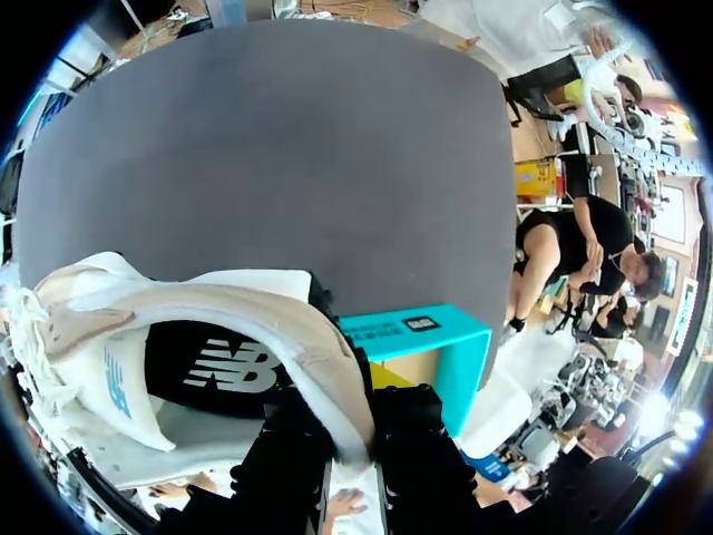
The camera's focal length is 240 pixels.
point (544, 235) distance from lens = 0.69 m.
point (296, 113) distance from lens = 0.33 m.
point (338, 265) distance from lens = 0.40 m.
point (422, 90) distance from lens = 0.37 m.
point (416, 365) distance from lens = 0.49 m.
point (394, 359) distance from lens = 0.47 m.
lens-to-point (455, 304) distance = 0.49 m.
